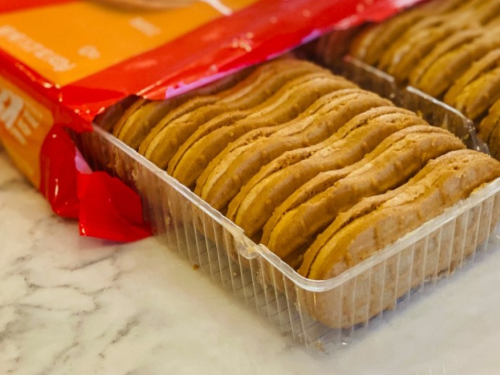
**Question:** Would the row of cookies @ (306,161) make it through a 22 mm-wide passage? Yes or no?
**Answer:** No.

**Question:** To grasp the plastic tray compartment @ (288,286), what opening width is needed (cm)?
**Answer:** ~7.1 cm.

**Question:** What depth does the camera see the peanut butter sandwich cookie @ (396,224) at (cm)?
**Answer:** ~32.9 cm.

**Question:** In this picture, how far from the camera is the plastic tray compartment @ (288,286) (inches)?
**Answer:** ~13.0 in.

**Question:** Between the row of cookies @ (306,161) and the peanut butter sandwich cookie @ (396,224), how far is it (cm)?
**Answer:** ~3.3 cm.

